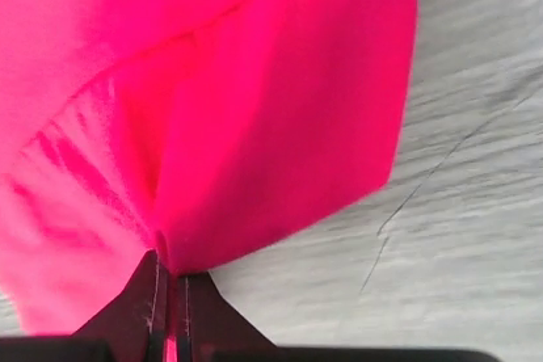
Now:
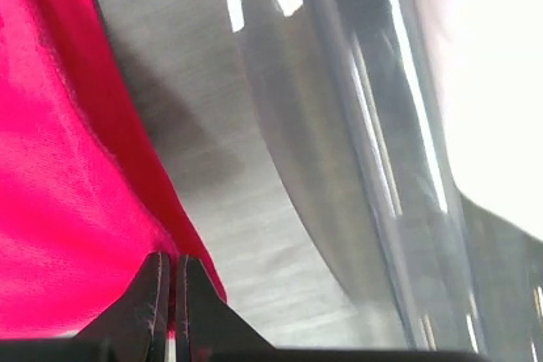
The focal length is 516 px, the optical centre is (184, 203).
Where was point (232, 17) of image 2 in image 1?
out of view
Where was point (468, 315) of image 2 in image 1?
out of view
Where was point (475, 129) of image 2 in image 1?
out of view
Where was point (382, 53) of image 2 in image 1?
out of view
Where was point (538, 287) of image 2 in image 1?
out of view
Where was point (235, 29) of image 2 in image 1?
out of view
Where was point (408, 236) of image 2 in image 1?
out of view
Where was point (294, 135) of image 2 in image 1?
out of view
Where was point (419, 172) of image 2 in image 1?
out of view
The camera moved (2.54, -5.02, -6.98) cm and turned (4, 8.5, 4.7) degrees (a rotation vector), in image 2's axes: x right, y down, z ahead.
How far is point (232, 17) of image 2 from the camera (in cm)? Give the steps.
Match in image 1: out of view, so can't triangulate
Depth by eye ~ 17.0 cm
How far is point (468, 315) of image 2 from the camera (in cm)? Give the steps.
Match in image 1: out of view, so can't triangulate
Depth by eye ~ 19.4 cm
